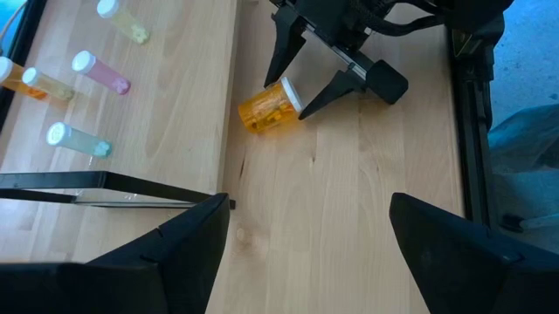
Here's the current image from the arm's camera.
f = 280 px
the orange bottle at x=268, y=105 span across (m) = 0.041
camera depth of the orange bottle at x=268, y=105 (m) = 0.315
